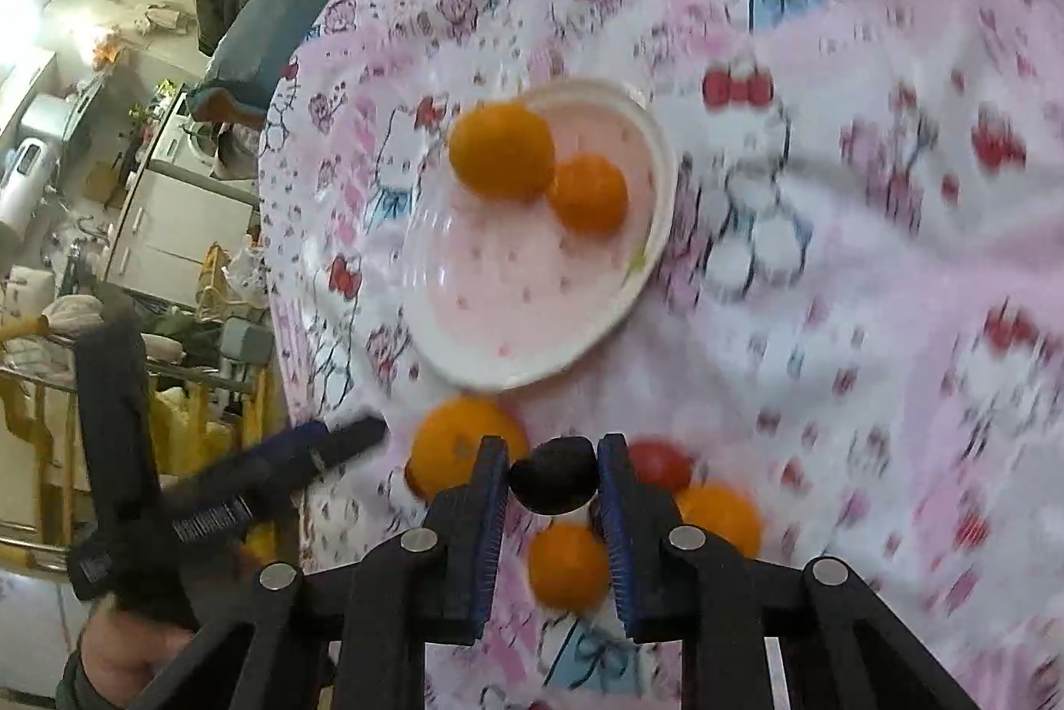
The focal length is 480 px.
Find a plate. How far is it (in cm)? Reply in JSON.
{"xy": [652, 141], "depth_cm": 22.9}
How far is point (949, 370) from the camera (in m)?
0.14
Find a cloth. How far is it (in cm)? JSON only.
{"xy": [879, 295], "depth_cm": 16.1}
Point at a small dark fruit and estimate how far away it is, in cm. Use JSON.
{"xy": [555, 475], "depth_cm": 11.7}
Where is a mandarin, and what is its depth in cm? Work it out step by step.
Location: (588, 194)
Edges: (577, 235), (602, 154)
Size in pixels = sqrt((602 - 577)^2 + (235 - 154)^2) = 85 px
Real size: about 4.5 cm
Distance = focal length * real size / size in pixels = 480 * 4.5 / 85 = 25.4 cm
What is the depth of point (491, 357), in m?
0.27
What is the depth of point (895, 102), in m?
0.15
